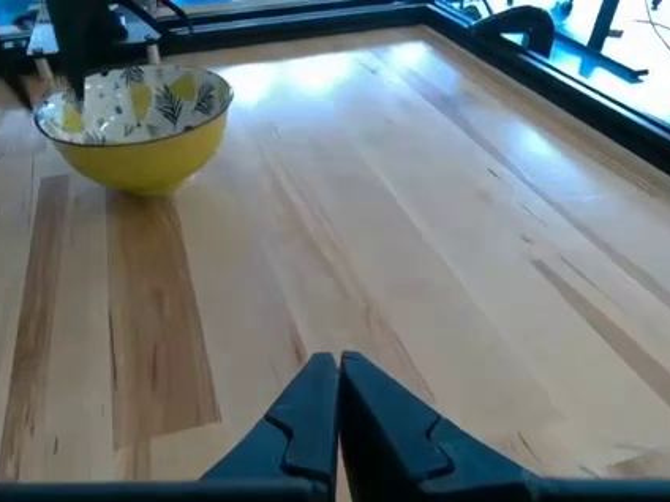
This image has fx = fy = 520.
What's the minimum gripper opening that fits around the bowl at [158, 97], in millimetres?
~109mm.
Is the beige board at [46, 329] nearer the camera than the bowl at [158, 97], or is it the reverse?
The beige board.
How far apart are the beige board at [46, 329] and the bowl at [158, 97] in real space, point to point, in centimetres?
~18.5cm.
